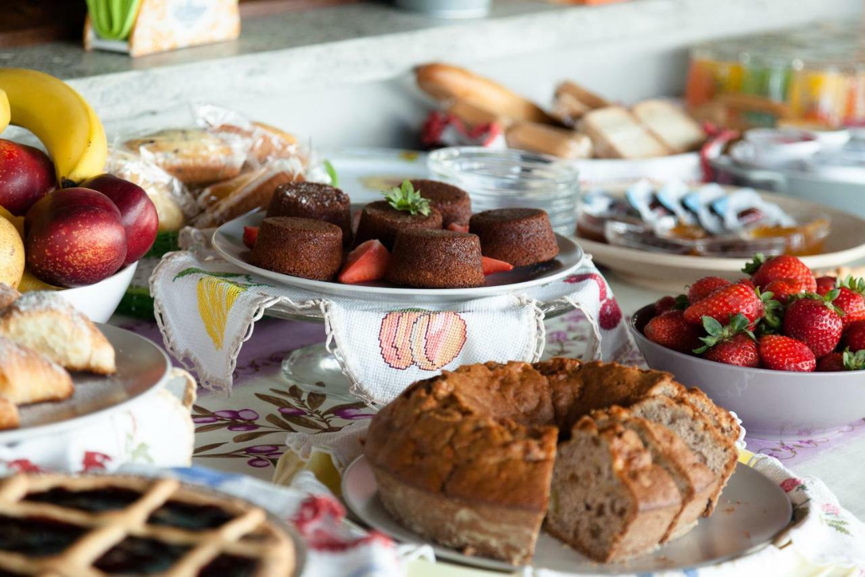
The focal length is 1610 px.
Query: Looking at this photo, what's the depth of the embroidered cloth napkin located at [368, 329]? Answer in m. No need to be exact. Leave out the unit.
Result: 1.18
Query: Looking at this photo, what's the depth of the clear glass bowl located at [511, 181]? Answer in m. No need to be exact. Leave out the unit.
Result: 1.64
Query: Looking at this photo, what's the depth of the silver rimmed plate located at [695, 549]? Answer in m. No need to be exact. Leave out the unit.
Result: 0.99
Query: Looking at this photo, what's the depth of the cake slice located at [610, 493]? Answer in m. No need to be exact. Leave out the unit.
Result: 0.96
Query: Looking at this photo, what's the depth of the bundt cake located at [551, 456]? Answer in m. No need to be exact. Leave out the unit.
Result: 0.95
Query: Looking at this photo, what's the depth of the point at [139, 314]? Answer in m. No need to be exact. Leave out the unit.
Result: 1.42
